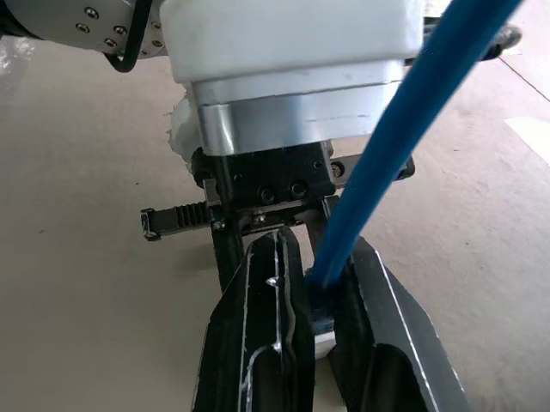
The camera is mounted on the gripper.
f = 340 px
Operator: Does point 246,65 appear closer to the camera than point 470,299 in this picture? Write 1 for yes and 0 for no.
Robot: 1
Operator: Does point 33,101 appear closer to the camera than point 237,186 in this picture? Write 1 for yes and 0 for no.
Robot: 0
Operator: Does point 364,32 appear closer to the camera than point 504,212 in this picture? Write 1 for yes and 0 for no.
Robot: 1
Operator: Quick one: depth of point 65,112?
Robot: 0.245 m
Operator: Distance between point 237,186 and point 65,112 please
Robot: 0.201 m
